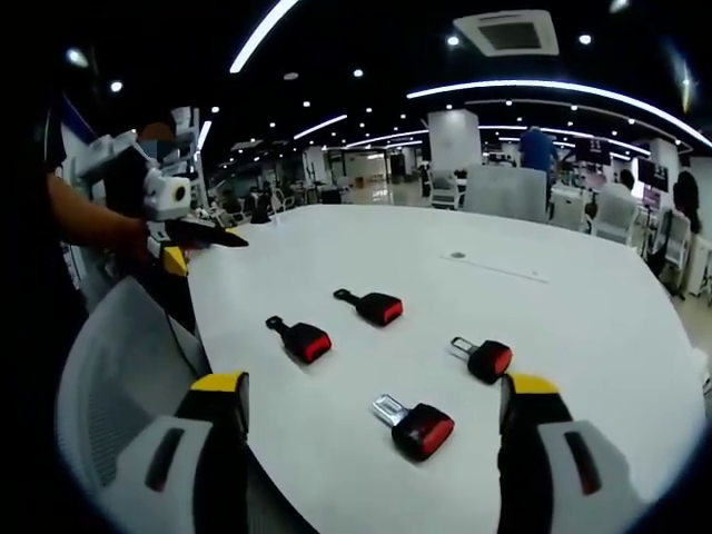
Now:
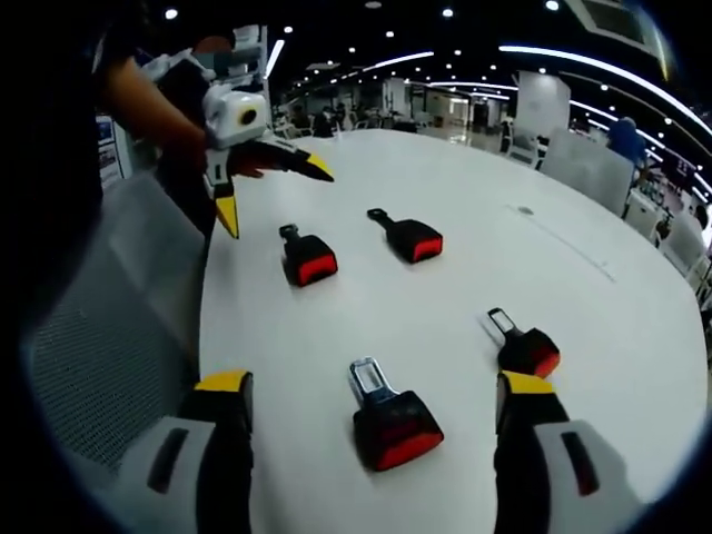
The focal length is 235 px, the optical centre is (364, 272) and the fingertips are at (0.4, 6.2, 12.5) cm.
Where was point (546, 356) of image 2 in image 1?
[500, 355]
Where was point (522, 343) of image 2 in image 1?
[481, 354]
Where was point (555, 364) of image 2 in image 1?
[509, 358]
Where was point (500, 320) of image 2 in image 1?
[461, 345]
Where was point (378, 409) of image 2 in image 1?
[406, 419]
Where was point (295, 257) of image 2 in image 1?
[294, 343]
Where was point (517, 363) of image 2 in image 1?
[482, 366]
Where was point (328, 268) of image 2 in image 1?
[326, 345]
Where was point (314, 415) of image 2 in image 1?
[358, 443]
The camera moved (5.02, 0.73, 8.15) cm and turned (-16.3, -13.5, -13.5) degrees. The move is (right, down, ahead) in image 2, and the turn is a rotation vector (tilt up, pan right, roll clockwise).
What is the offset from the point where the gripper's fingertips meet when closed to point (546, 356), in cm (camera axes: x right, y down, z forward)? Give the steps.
In image 1: (500, 355)
Lens distortion: too large to triangulate
Depth ≈ 13.9 cm
Right of the camera ≈ 14.8 cm
Down from the camera ≈ 6.9 cm
From the fingertips = (right, down, depth) − fingertips = (14.8, 6.9, 13.9) − (0.4, 6.2, 12.5) = (14.4, 0.7, 1.4) cm
Would the fingertips close on that exact spot? no
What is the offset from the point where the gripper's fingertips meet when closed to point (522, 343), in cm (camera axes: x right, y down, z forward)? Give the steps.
In image 1: (481, 354)
Lens distortion: too large to triangulate
Depth ≈ 15.7 cm
Right of the camera ≈ 13.1 cm
Down from the camera ≈ 5.9 cm
From the fingertips = (right, down, depth) − fingertips = (13.1, 5.9, 15.7) − (0.4, 6.2, 12.5) = (12.7, -0.3, 3.2) cm
Would the fingertips close on that exact spot? no
